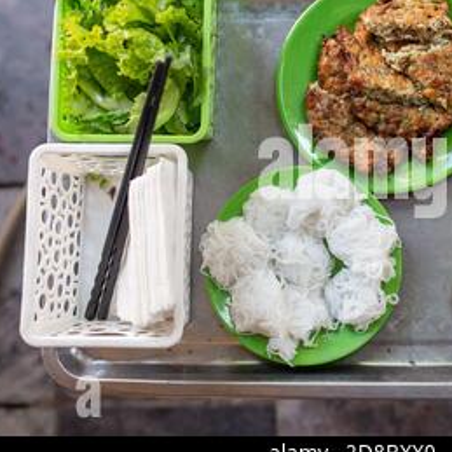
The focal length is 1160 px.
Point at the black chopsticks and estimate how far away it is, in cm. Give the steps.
Pixel: (121, 199)
Opposite edges: (93, 318), (166, 56)
Apparent size = sqrt((166 - 93)**2 + (318 - 56)**2) = 272 px
True size ~ 20.0 cm
Depth = focal length * true size / apparent size = 1160 * 20.0 / 272 = 85.3 cm
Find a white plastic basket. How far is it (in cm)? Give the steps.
Pixel: (82, 243)
Opposite edges: (86, 143), (86, 346)
Apparent size = 346 - 143 = 203 px
True size ~ 15.2 cm
Depth = focal length * true size / apparent size = 1160 * 15.2 / 203 = 86.9 cm
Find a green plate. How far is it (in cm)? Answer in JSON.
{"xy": [308, 74], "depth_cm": 94.0}
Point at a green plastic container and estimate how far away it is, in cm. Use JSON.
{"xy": [206, 58], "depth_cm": 89.7}
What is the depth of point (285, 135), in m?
0.96
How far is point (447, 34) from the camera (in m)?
0.93
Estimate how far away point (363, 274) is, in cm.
90.7
